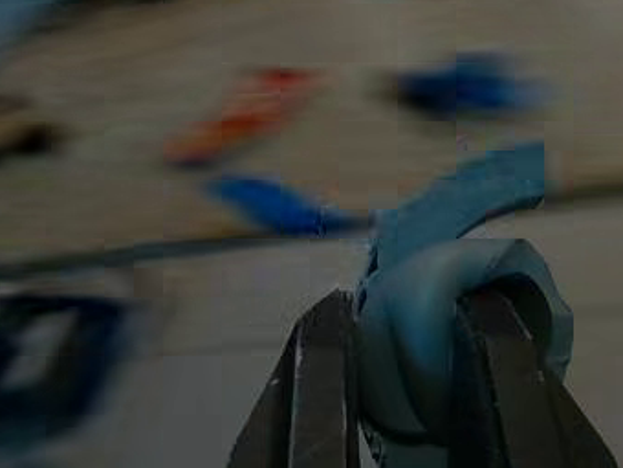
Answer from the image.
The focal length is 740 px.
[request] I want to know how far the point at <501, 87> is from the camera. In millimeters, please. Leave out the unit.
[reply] 333
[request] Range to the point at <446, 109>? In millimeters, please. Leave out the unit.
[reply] 335
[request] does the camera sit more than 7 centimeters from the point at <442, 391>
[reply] Yes
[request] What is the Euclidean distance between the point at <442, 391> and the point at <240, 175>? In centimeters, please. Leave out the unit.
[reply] 26
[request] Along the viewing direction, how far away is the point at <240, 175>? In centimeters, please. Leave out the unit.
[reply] 35
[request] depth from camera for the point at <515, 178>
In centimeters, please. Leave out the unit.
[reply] 13
